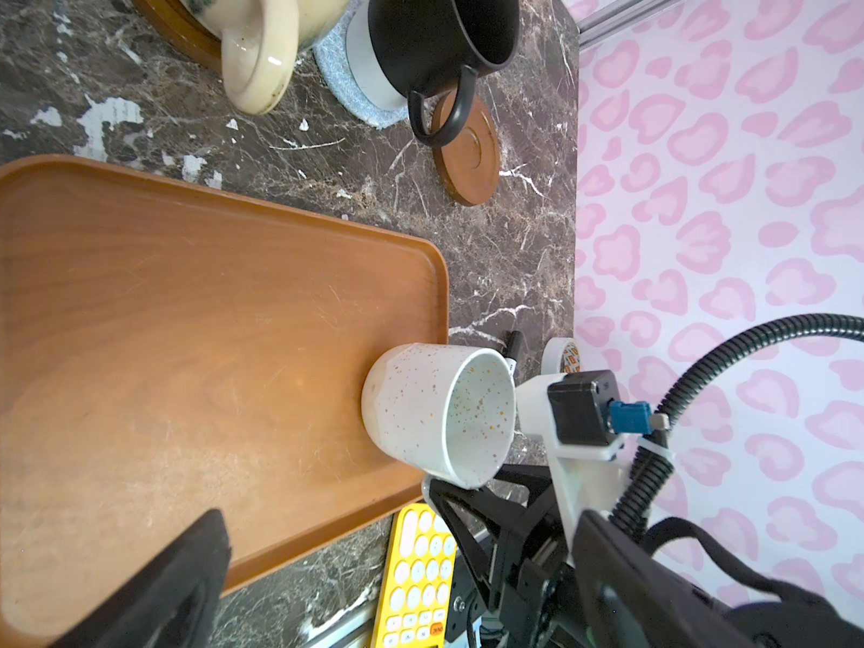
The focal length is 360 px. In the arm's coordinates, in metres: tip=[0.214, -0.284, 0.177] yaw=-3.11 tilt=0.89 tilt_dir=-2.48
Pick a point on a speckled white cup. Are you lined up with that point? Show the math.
Speckled white cup: at (437, 399)
Where the gripper would land if lowered straight down: (191, 421)
Error right in the picture ≈ 0.119 m
Error up in the picture ≈ 0.006 m
Picture right, in the arm's axes = (cos(yaw), sin(yaw)) = (cos(-3.11), sin(-3.11)) = (-1.000, -0.032)
Picture up, in the arm's axes = (-sin(yaw), cos(yaw)) = (0.032, -1.000)
Move = error right × picture right + error up × picture up = 0.119 × (-1.000, -0.032) + 0.006 × (0.032, -1.000) = (-0.119, -0.010) m
Target = tip + move = (0.214, -0.284) + (-0.119, -0.010) = (0.095, -0.294) m
Length of the move = √((-0.119)² + (-0.010)²) = 0.119 m
Lined up (within 0.02 m)? 0.119 ≥ 0.02, so no
